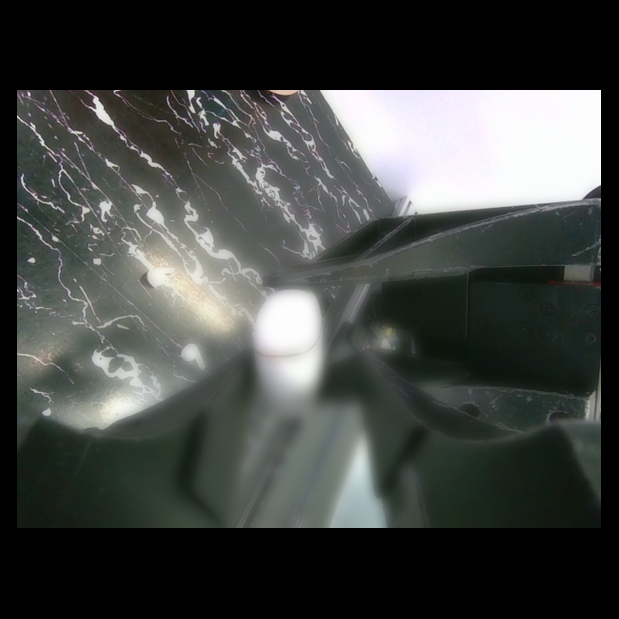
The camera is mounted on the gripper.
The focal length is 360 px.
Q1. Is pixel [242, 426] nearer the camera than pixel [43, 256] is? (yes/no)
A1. Yes.

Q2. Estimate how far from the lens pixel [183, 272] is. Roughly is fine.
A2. 388 mm.

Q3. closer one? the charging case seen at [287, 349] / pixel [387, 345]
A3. The charging case seen at [287, 349].

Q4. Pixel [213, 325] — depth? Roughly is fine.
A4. 404 mm.

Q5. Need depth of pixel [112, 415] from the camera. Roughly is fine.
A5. 317 mm.

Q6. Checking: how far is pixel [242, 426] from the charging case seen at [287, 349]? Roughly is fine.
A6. 30 mm.

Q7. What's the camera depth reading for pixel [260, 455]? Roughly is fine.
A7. 422 mm.

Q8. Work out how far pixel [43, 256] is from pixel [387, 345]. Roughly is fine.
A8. 508 mm.

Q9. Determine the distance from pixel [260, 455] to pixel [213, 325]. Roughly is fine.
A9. 164 mm.

